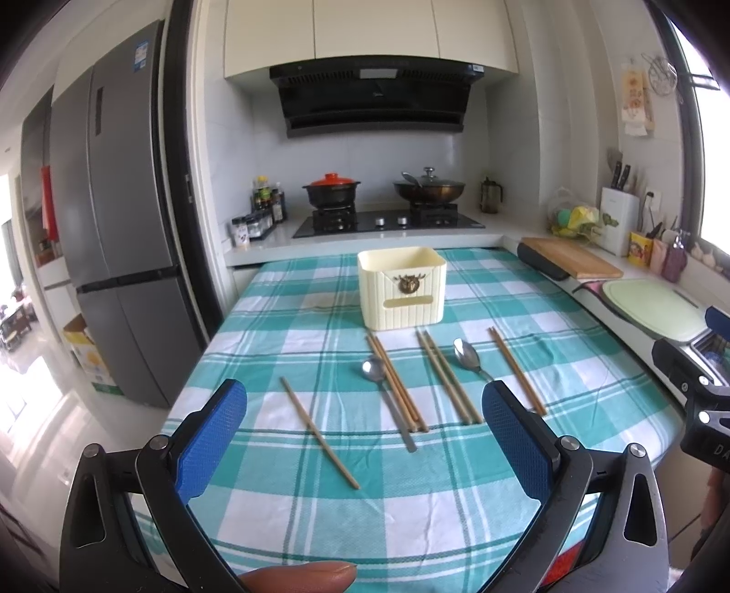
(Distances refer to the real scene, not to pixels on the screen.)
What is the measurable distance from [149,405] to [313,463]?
1.560 meters

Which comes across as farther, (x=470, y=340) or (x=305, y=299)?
(x=305, y=299)

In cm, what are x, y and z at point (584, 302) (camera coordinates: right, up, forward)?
(53.3, -0.1, 52.4)

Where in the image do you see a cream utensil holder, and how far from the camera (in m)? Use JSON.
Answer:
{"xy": [403, 288], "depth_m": 0.504}

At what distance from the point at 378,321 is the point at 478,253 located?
0.557 meters

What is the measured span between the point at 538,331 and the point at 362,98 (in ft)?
3.844

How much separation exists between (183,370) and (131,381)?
0.490 meters

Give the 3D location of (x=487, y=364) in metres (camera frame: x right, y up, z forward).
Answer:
(0.209, -0.105, 0.432)

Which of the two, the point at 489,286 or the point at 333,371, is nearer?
the point at 333,371

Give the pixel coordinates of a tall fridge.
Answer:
[110, 237]

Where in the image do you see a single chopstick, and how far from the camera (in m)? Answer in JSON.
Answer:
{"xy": [317, 434], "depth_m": 0.331}

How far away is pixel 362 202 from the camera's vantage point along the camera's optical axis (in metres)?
1.421

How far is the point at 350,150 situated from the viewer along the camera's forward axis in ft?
4.235

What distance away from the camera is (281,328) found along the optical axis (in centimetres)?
57.1

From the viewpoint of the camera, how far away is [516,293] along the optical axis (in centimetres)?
63.9

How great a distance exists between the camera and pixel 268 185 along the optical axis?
133.7 centimetres

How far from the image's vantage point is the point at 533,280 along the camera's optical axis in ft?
2.322

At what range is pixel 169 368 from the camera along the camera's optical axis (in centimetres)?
107.8

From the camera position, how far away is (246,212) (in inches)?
45.39

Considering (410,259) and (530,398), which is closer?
(530,398)
